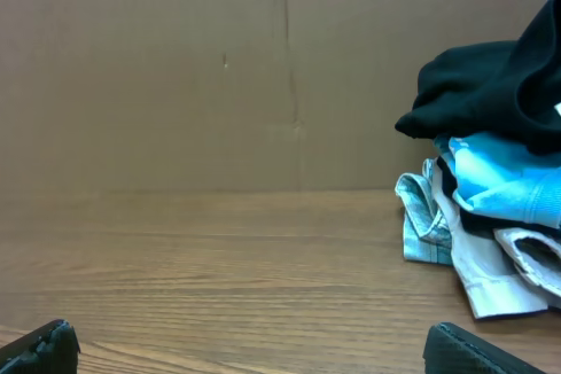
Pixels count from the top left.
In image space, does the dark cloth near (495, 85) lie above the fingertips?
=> Yes
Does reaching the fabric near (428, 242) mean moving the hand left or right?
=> Right
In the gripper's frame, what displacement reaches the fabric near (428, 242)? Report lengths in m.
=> 0.190 m right, 0.132 m down, 0.276 m forward
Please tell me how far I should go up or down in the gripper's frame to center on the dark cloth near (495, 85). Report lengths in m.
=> 0.035 m up
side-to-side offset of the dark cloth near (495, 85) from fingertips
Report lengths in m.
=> 0.196 m right
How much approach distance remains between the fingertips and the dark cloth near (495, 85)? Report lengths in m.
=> Around 0.240 m
